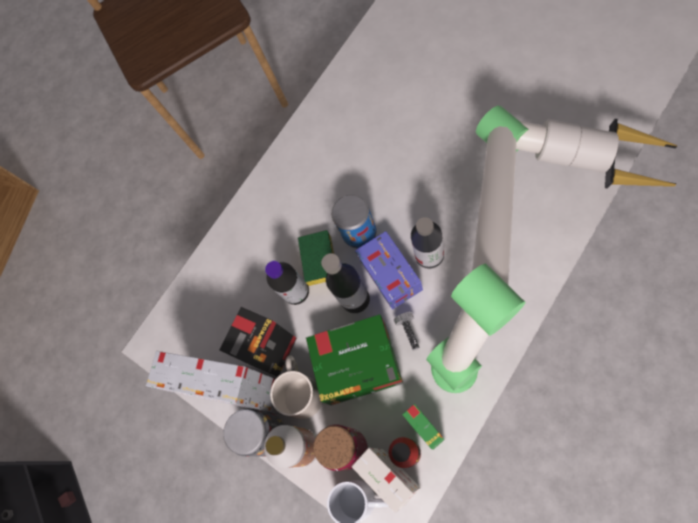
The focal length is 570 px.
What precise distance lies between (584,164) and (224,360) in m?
0.779

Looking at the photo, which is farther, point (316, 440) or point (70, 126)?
point (70, 126)

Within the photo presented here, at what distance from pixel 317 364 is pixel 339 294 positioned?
139 mm

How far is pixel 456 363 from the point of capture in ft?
2.957

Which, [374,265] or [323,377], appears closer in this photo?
[323,377]

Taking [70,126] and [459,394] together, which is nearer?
[459,394]

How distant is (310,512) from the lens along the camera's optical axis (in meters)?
1.693

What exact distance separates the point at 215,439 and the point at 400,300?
3.370 ft

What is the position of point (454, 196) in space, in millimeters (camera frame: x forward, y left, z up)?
(1173, -218, 135)

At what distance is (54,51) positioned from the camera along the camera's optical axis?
8.274 feet

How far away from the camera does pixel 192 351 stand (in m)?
1.170

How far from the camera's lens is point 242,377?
2.977ft

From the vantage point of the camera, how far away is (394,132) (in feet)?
4.097

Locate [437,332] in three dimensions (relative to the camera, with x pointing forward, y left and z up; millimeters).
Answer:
(1088, -170, -137)

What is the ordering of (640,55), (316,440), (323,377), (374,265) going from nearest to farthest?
(316,440) → (323,377) → (374,265) → (640,55)

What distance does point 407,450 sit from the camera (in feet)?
3.008

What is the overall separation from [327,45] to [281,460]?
5.811 ft

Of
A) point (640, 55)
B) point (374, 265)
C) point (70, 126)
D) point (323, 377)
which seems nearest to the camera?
point (323, 377)

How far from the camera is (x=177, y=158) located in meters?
2.207

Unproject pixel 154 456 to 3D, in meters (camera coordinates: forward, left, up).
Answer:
(1.838, 0.631, -0.634)

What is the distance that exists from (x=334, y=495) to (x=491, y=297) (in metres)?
0.491

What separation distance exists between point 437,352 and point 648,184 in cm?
47.4

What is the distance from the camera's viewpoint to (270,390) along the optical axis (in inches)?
40.79
